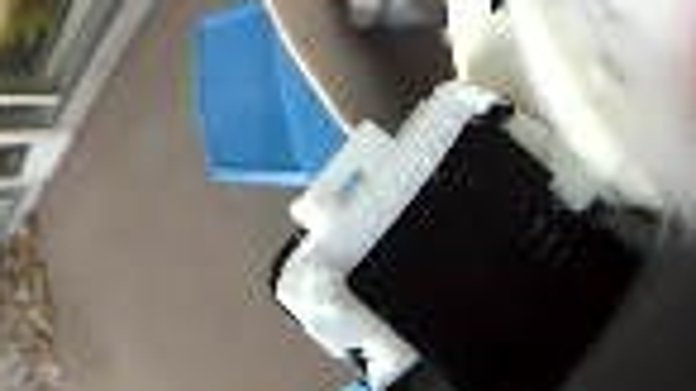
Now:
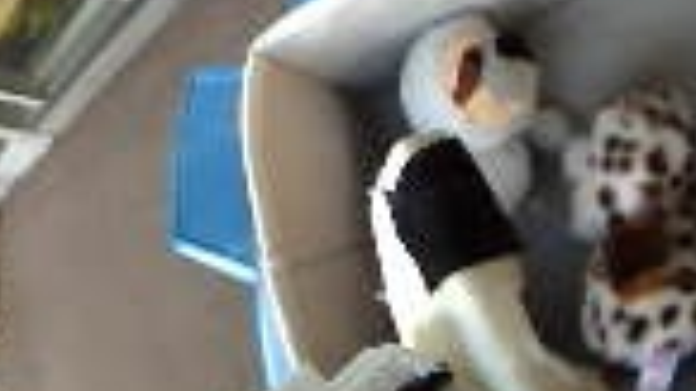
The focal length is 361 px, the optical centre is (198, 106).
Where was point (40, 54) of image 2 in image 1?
[45, 53]
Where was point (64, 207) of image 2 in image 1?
[98, 193]
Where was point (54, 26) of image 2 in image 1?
[53, 25]
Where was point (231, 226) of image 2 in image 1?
[262, 141]
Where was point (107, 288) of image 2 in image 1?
[156, 255]
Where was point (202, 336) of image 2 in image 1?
[255, 272]
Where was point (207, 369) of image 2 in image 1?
[266, 303]
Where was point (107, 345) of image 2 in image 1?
[167, 310]
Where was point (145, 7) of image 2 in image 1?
out of view
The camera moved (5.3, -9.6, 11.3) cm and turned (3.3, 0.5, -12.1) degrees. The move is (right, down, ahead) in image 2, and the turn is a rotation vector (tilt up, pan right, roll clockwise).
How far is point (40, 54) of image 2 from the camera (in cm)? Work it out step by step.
In image 1: (45, 53)
Lens distortion: too large to triangulate
Depth: about 202.9 cm
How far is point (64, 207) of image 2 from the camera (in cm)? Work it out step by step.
In image 1: (98, 193)
Lens distortion: too large to triangulate
Depth: about 236.1 cm
